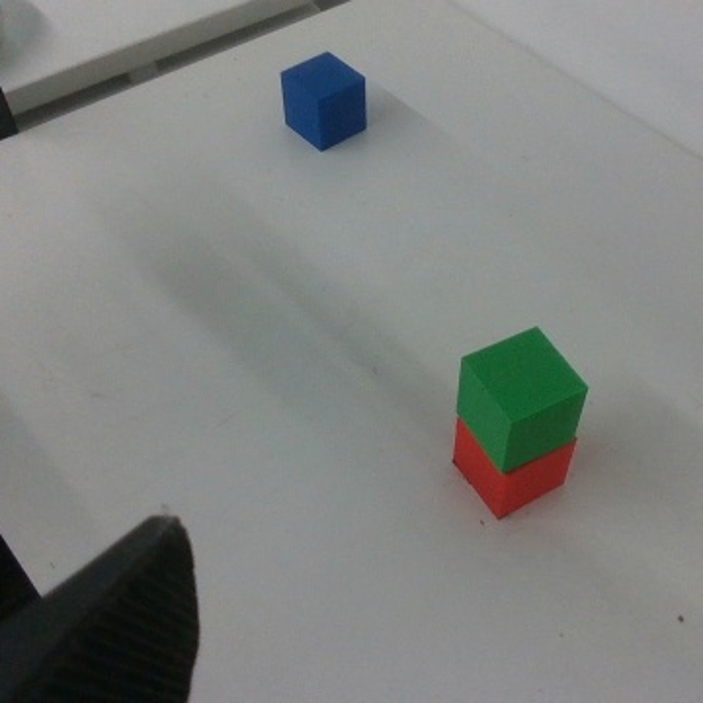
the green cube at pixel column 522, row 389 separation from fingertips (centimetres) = 36
